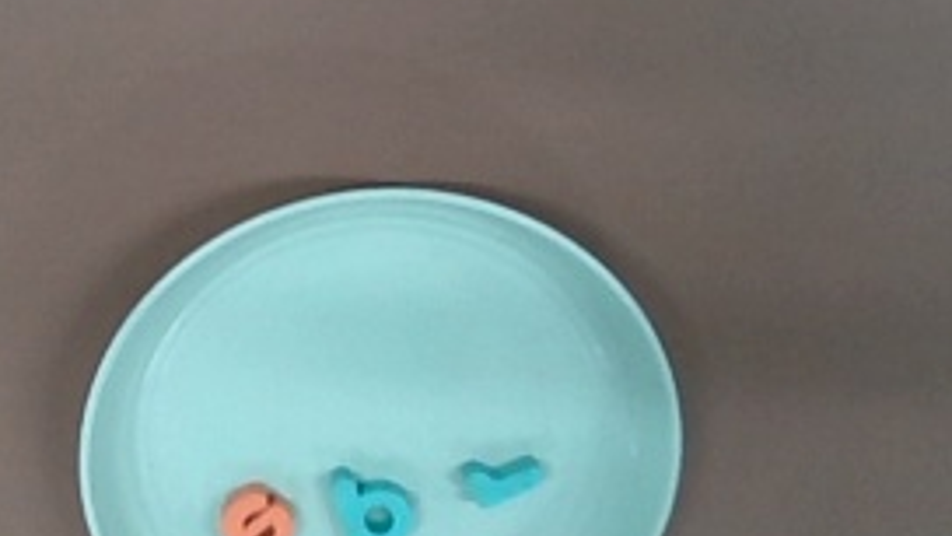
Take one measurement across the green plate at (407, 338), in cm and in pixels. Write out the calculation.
Actual span: about 19.8 cm
Opposite edges: (82, 451), (680, 451)
Span in the image = 680 - 82 = 598 px
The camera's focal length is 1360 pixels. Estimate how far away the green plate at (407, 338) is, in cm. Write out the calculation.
Depth = focal length * actual span / span in the image = 1360 * 19.8 / 598 = 45.0 cm
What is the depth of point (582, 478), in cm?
46.9
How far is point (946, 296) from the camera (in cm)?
45.2
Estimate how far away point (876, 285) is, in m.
0.45
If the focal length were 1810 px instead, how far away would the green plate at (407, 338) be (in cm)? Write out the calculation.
Depth = focal length * actual span / span in the image = 1810 * 19.8 / 598 = 59.9 cm
